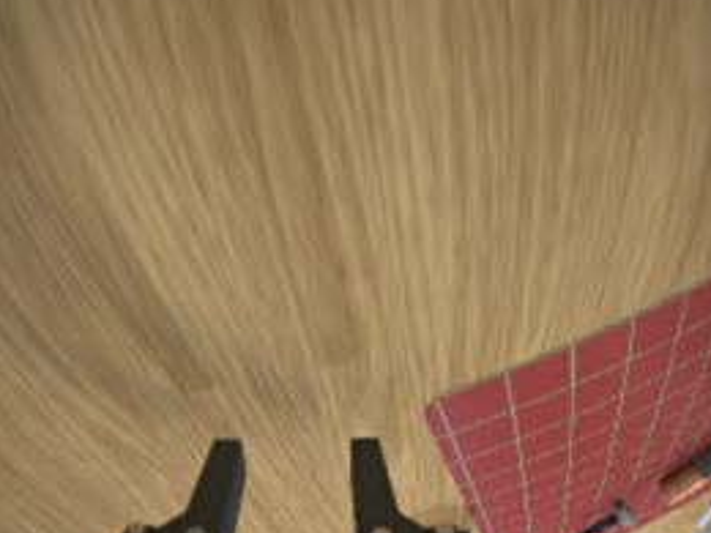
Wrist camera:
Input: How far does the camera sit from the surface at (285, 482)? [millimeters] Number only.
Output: 166
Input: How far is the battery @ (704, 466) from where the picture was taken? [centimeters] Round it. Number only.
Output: 23
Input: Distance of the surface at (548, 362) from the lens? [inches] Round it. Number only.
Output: 6
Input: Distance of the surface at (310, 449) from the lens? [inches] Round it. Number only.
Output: 6
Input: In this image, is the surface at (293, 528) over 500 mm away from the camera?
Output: Nope.
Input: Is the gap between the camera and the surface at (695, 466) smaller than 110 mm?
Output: Nope.
